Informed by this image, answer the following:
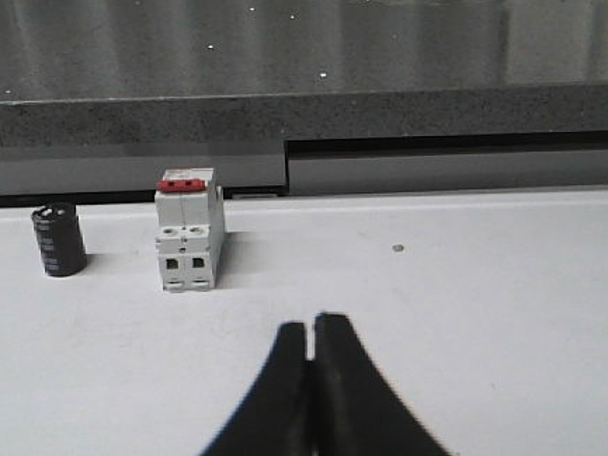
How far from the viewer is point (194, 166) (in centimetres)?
59.1

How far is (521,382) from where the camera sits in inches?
15.33

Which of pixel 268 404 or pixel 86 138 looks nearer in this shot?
pixel 268 404

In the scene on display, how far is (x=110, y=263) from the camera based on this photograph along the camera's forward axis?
1.711 ft

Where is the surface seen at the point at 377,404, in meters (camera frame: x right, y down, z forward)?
(0.009, 0.022, 0.086)

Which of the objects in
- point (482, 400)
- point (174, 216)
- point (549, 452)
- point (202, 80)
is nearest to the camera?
point (549, 452)

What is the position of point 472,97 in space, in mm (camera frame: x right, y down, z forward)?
(132, -102, 537)

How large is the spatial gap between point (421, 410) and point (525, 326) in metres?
0.102

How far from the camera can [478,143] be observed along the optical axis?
58.6 centimetres

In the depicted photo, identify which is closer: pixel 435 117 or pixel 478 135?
pixel 435 117

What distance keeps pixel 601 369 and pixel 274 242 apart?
24.7 centimetres

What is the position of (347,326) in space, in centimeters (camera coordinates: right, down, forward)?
(0.7, 1.5, 11.1)

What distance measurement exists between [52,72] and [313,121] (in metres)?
0.252

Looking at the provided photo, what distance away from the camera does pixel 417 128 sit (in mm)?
552

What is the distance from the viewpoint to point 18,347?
1.438 feet

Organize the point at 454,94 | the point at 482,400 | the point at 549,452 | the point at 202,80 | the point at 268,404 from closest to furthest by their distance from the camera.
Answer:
the point at 268,404, the point at 549,452, the point at 482,400, the point at 454,94, the point at 202,80

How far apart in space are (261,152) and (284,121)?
0.042 m

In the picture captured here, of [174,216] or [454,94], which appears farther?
[454,94]

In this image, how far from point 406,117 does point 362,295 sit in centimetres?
16.1

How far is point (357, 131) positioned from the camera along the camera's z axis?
0.555 m

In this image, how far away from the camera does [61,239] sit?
49.3cm

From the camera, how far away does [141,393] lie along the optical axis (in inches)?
15.61

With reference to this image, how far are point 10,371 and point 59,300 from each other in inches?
2.78
